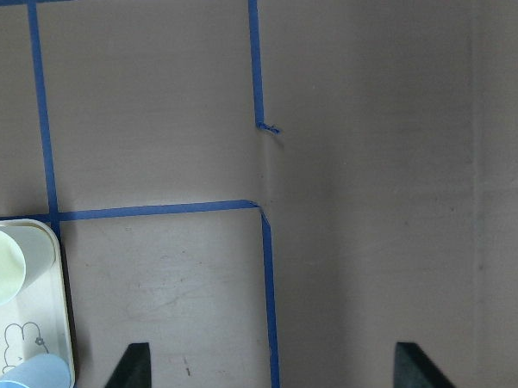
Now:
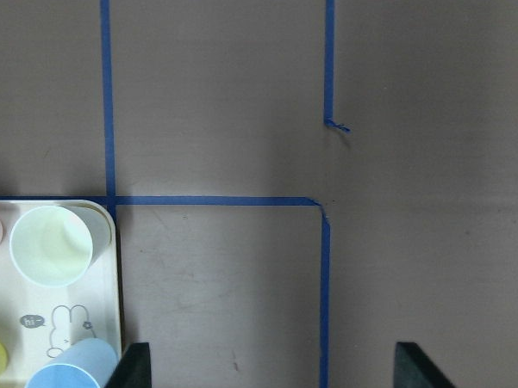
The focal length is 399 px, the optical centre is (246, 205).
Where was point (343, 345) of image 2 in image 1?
[294, 343]
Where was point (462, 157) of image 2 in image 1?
[394, 149]
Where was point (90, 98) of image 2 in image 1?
[25, 118]
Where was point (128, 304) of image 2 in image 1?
[79, 318]
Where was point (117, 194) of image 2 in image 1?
[60, 210]
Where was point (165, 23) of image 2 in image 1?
[92, 41]
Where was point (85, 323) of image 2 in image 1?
[37, 340]
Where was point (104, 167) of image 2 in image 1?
[44, 184]
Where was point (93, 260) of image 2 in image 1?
[33, 277]
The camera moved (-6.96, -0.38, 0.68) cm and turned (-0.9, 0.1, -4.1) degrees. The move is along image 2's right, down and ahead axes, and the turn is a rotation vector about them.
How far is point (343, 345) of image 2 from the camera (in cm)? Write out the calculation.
In image 1: (294, 343)
Lens distortion: small
With the camera's turn undone = (294, 343) rotated by (0.9, -0.1, 4.1) degrees = (283, 339)
Disparity in x = 283 − 343 = -60 px
Pixels from centre = 283 − 246 = 37 px
Depth = (focal length × move right − pixels from centre × move ahead) ÷ disparity = (399 × (-6.96) − 37 × 0.68) ÷ (-60) = (-2777.04 − 25.16) ÷ (-60) = -2802.2 ÷ (-60) = 46.7 cm
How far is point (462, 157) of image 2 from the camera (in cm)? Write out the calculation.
In image 1: (394, 149)
Lens distortion: small
With the camera's turn undone = (394, 149) rotated by (0.9, -0.1, 4.1) degrees = (397, 153)
Disparity in x = 397 − 462 = -65 px
Pixels from centre = 397 − 246 = 151 px
Depth = (focal length × move right − pixels from centre × move ahead) ÷ disparity = (399 × (-6.96) − 151 × 0.68) ÷ (-65) = (-2777.04 − 102.68) ÷ (-65) = -2879.72 ÷ (-65) = 44.3 cm
